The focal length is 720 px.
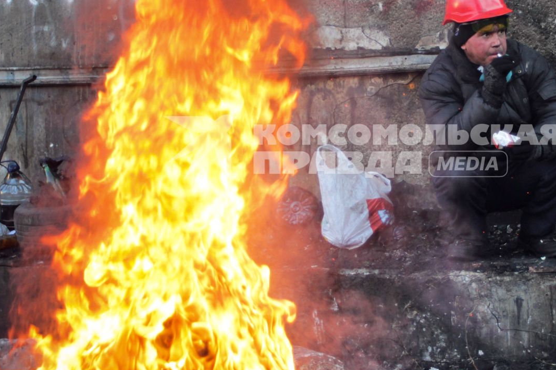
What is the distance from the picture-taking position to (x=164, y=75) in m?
4.83

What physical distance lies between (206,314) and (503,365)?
1.78 metres

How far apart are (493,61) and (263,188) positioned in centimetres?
218

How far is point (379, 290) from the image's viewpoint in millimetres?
4443

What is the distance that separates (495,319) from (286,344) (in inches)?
52.3

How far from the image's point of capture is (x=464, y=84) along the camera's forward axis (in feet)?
15.0

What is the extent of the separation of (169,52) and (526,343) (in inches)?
117

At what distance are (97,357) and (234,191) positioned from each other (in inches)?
47.1

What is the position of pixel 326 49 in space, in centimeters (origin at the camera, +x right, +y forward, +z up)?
(38, 555, 105)

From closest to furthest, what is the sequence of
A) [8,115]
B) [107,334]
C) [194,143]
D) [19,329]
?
[107,334]
[194,143]
[19,329]
[8,115]

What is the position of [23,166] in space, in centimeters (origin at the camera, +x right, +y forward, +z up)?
(-216, 647, 17)

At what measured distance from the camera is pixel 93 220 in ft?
17.1

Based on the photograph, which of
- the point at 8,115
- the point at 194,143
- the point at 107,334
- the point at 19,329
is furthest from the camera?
the point at 8,115

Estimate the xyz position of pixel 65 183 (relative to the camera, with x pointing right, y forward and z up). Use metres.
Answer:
(-1.56, 5.56, 0.01)

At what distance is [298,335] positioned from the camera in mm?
4673

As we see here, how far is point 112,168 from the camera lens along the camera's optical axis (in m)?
4.36

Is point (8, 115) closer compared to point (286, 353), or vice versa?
point (286, 353)

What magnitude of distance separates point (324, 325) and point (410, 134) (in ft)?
5.37

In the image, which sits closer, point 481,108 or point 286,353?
point 286,353

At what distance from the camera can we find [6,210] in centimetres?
604

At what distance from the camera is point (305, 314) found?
15.3 ft

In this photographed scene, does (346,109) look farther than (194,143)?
Yes

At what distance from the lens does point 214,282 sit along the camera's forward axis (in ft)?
12.1
